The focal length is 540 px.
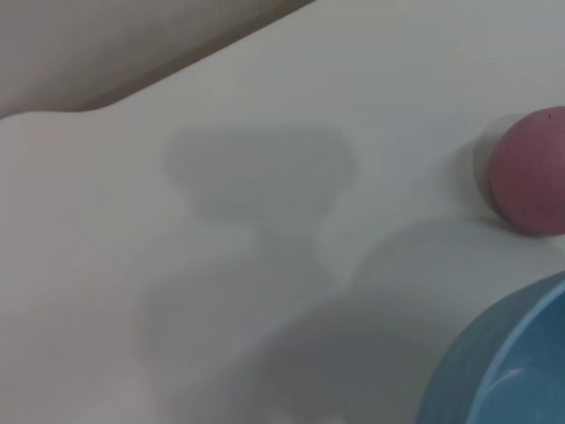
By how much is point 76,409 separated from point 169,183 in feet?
0.40

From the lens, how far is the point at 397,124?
0.31m

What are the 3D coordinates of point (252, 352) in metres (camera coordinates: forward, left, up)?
(0.269, 0.012, -0.069)

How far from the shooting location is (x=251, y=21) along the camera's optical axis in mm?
360

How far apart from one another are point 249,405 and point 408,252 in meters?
0.11

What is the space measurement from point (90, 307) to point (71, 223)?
0.158 feet

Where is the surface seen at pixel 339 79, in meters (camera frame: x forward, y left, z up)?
(0.316, -0.037, 0.079)

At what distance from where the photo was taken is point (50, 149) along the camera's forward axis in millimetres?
306

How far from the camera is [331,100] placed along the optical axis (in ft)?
1.02

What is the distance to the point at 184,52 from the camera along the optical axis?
0.35 metres

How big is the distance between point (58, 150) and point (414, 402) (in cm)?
23.2

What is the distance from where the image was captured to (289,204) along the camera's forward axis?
0.29 m

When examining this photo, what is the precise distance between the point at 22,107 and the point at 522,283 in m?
0.29

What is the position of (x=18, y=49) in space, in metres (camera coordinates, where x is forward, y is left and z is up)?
(0.280, 0.133, 0.085)

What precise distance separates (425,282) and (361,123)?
0.315ft

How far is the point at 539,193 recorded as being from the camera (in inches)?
10.07

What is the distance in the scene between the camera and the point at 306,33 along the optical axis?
12.85 inches

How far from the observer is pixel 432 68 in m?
0.32
